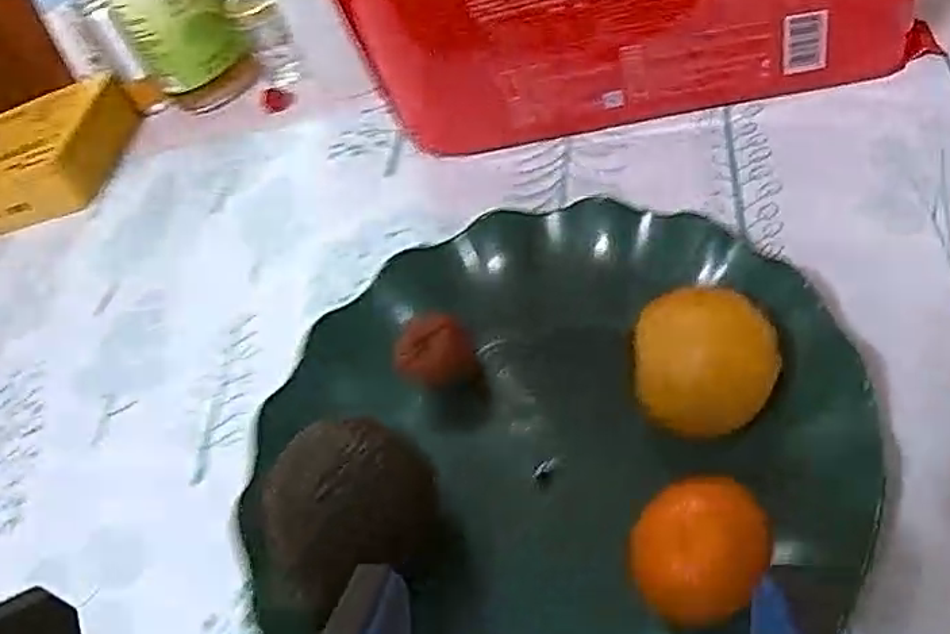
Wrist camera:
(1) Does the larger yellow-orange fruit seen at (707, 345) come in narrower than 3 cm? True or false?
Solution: False.
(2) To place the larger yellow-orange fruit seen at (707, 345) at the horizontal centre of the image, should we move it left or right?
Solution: Left.
